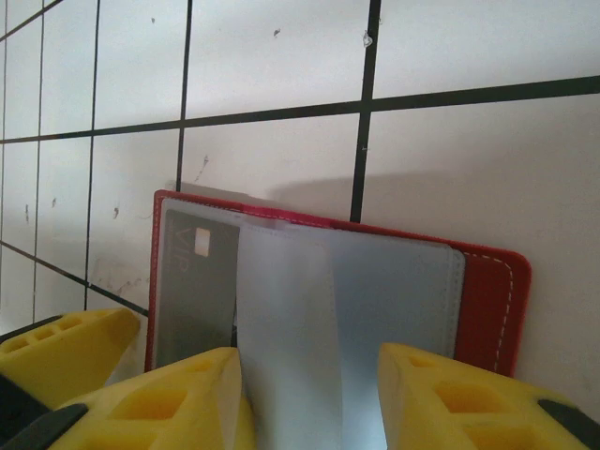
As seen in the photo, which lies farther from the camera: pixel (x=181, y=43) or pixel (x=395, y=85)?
pixel (x=181, y=43)
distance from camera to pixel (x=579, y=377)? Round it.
approx. 8cm
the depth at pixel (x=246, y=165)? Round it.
approx. 15cm
